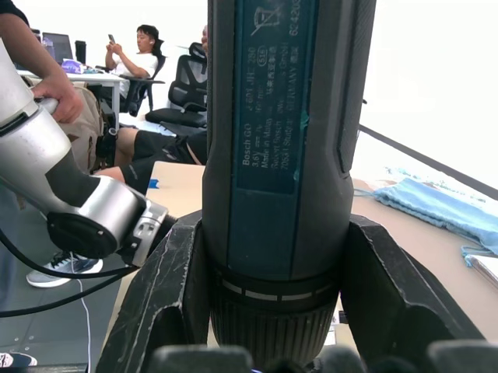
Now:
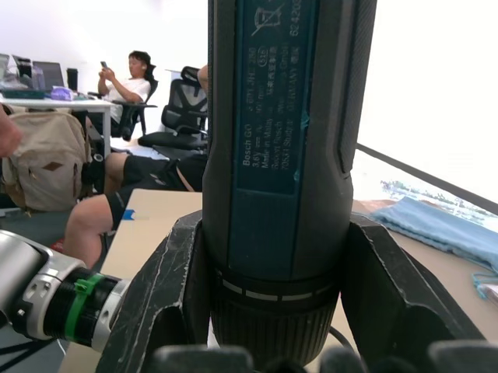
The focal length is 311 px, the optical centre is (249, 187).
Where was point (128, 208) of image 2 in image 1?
[152, 178]
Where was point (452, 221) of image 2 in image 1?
[448, 201]
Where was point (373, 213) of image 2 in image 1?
[376, 191]
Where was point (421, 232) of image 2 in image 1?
[419, 209]
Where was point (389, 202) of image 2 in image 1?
[391, 182]
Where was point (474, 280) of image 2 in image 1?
[462, 252]
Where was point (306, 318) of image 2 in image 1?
on the gripper
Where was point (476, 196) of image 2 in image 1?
[474, 181]
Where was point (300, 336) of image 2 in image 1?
on the gripper
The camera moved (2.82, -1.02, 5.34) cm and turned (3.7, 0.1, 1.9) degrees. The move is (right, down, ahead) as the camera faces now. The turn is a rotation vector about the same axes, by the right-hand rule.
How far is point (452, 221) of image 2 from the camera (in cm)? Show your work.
Same point in image 1: (448, 201)
Lens distortion: small
Without the rotation = (448, 201) rotated by (-3.7, -0.1, -1.9) degrees = (449, 215)
Shift in y = 215 − 221 = -6 px, too small to triangulate
Depth by eye ≈ 68.0 cm
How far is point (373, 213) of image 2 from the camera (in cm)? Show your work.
Same point in image 1: (376, 191)
Lens distortion: small
Without the rotation = (376, 191) rotated by (-3.7, -0.1, -1.9) degrees = (376, 207)
Shift in y = 207 − 213 = -6 px, too small to triangulate
Depth by eye ≈ 69.0 cm
